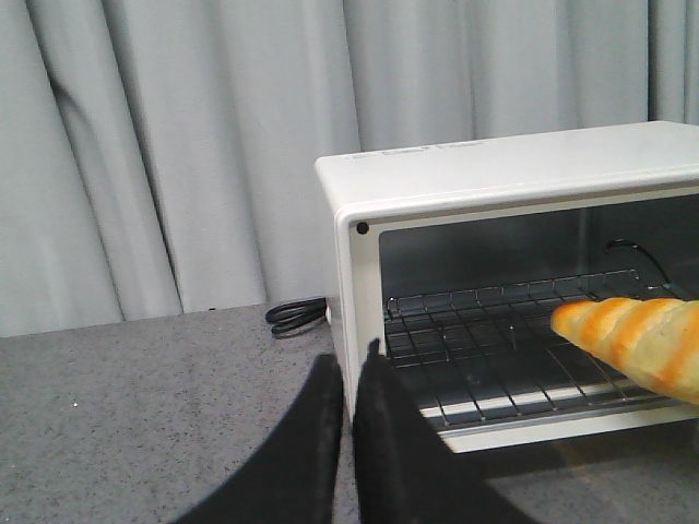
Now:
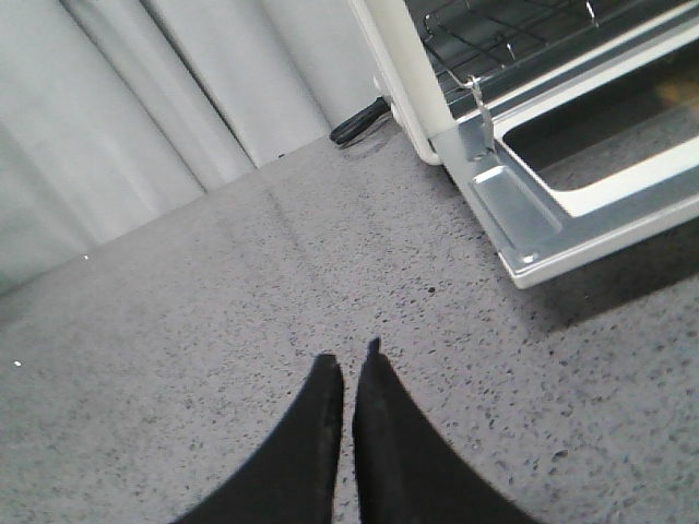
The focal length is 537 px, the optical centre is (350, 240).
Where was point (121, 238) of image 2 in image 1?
[16, 338]
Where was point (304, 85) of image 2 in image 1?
[256, 254]
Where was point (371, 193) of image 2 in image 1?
hidden
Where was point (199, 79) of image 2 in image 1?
[162, 220]
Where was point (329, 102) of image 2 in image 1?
[273, 273]
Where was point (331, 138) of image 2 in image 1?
[266, 318]
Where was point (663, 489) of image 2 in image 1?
out of view
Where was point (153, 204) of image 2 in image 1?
[64, 313]
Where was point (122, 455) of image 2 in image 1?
out of view
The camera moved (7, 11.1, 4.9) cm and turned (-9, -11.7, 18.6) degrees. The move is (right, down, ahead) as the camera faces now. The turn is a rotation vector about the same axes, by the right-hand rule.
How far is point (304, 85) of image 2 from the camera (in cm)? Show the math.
Match in image 1: (256, 254)
Lens distortion: small
With the camera's turn undone = (256, 254) rotated by (9, 11.7, -18.6) degrees = (360, 182)
Disparity in y = 182 − 85 = 97 px
Pixels from centre = 182 − 240 = -58 px
Depth = (focal length × move down − pixels from centre × move ahead) / disparity = (537 × 11.1 − (-58) × 4.9) / 97 = (5960.7 − (-284.2)) / 97 = 6244.9 / 97 = 64.4 cm
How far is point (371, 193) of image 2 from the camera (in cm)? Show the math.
Match in image 1: hidden, so can't triangulate
Estimated depth ≈ 42.0 cm
